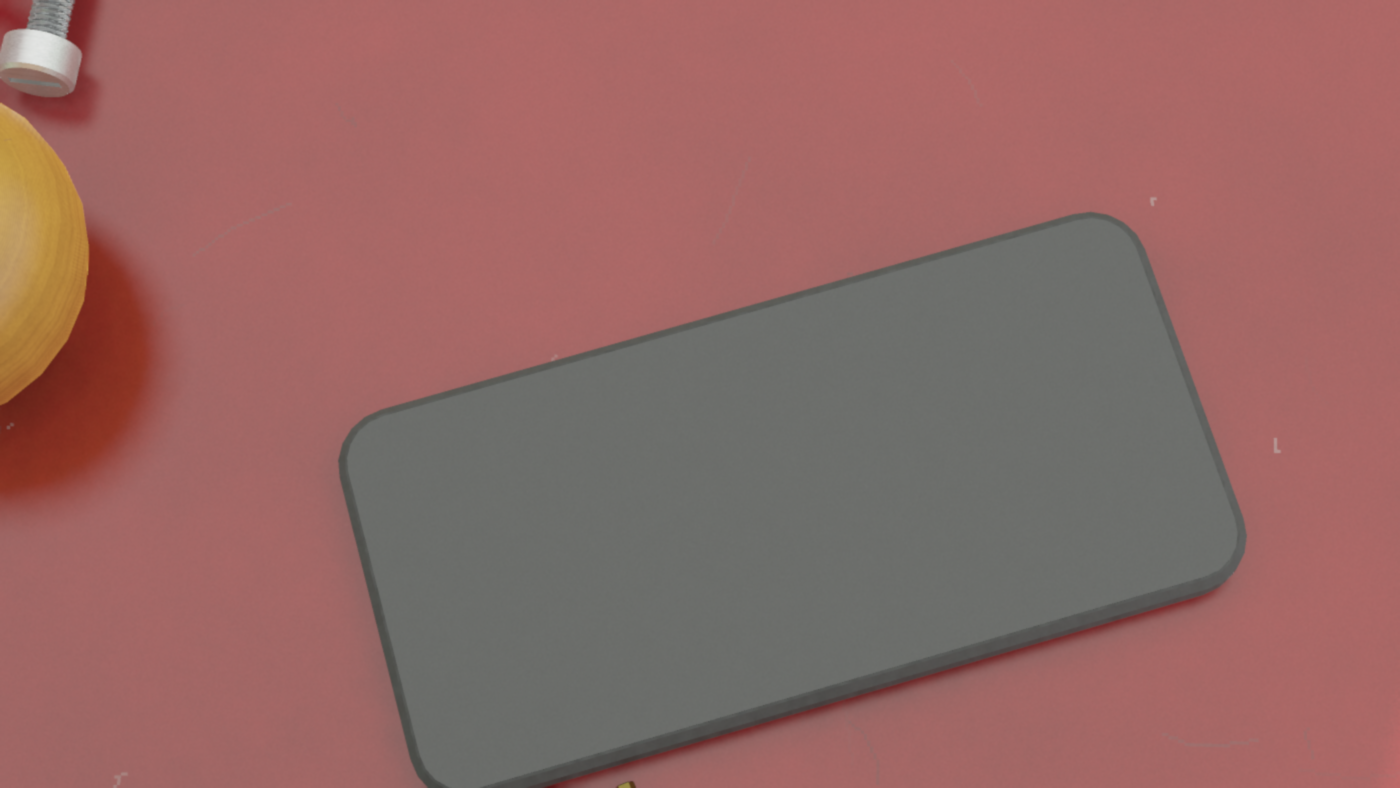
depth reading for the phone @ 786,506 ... 45.6 centimetres
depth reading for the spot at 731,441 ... 46.0 centimetres
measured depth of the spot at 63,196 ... 44.8 centimetres
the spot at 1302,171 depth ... 48.1 centimetres
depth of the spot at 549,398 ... 46.3 centimetres
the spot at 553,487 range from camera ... 45.8 centimetres
